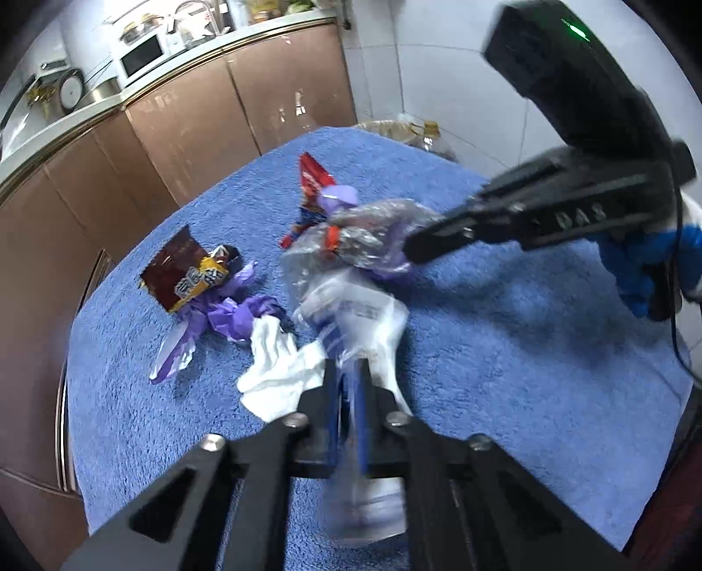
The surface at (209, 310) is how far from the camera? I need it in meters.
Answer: It's 0.184 meters away.
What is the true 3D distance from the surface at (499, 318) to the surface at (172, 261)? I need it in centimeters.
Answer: About 23.1 centimeters.
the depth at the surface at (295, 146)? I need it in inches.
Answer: Roughly 15.1 inches from the viewpoint.
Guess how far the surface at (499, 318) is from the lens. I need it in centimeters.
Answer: Roughly 16.6 centimeters from the viewpoint.
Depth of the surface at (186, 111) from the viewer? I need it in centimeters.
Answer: The surface at (186, 111) sits about 73.2 centimeters away.
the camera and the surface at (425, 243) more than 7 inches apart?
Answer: No
